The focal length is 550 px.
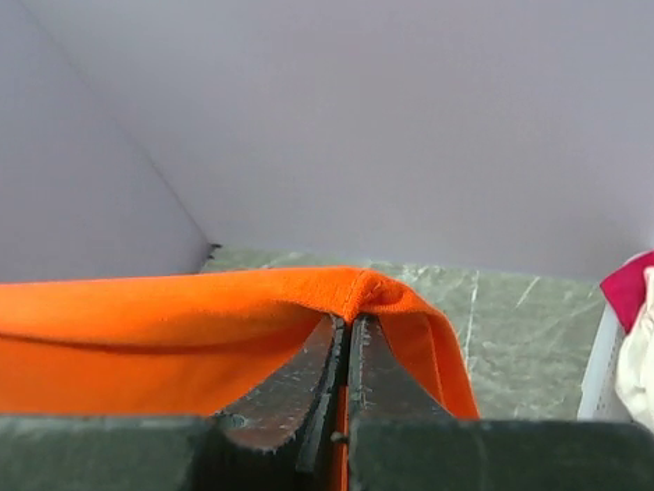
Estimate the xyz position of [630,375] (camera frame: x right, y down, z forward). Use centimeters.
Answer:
(32.1, 13.8, 55.0)

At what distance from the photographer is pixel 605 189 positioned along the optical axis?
62.3 cm

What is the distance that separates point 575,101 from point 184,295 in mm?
517

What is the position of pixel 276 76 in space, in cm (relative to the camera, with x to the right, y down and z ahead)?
(-6.4, -22.0, 72.2)

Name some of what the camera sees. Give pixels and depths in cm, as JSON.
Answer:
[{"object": "white slatted basket", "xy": [597, 387], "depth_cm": 54.4}, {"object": "pink garment", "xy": [628, 285], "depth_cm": 59.8}]

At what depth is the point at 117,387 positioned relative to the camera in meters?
0.198

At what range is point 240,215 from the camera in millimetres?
1034

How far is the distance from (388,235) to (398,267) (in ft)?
0.203

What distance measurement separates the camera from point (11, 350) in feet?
0.681

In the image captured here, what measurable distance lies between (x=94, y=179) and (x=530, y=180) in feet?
2.312

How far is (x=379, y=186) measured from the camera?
796 millimetres

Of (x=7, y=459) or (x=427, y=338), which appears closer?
(x=7, y=459)

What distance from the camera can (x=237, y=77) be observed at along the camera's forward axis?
0.757 m

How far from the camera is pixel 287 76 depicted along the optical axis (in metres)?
0.712

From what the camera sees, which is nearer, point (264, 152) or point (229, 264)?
point (264, 152)

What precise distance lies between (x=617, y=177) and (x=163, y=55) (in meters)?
0.621

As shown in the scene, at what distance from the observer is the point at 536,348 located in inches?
27.90

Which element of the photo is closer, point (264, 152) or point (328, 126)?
point (328, 126)
